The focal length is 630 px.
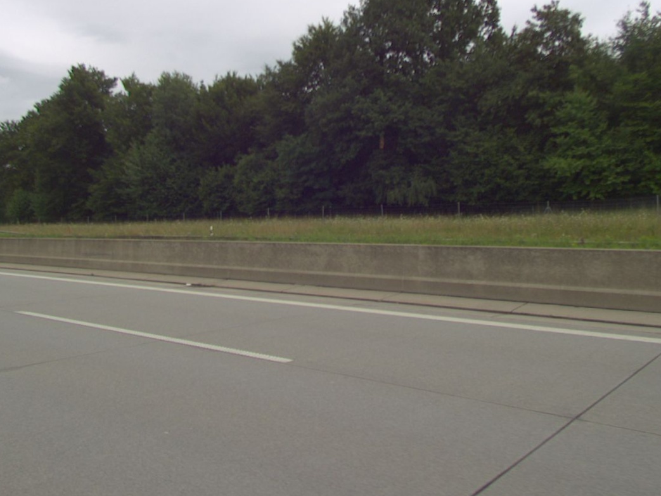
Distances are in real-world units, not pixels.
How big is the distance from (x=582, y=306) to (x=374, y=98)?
42918 mm

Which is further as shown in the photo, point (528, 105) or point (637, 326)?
point (528, 105)

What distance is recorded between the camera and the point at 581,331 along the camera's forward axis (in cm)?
846

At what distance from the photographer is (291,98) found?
64.3 meters

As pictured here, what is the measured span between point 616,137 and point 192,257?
1470 inches

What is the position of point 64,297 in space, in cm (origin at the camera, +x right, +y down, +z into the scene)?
(-546, 98, 1268)

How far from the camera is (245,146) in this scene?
7153 centimetres

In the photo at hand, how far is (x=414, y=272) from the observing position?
12370 mm

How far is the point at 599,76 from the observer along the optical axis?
4742 cm

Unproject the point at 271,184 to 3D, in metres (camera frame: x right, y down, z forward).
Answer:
(-5.91, -6.13, 62.30)

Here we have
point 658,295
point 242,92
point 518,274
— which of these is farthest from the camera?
point 242,92

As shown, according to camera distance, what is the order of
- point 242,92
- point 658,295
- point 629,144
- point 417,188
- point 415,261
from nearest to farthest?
point 658,295 → point 415,261 → point 629,144 → point 417,188 → point 242,92

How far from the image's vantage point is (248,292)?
13.8m

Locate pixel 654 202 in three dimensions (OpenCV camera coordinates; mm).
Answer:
(22564, -3184, 45720)

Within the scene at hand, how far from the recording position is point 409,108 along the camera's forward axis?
165ft

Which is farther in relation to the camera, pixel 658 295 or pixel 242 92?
pixel 242 92

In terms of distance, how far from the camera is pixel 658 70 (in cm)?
4502

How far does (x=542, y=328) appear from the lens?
868 centimetres

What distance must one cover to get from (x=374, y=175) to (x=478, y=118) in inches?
362

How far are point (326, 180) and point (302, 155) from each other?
10.7ft

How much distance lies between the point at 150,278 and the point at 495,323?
33.9 ft

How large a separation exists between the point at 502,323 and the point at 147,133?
73.0 m
